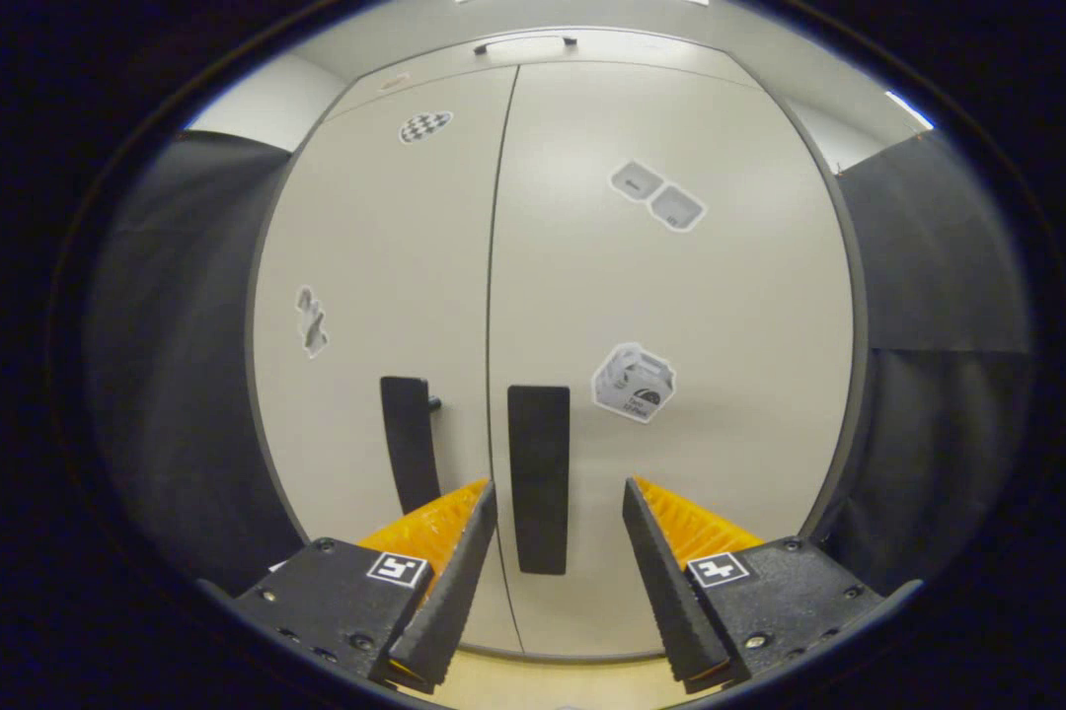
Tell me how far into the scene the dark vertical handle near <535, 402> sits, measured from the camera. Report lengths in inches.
6.4 in.

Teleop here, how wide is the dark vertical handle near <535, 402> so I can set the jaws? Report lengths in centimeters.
3.2 cm.

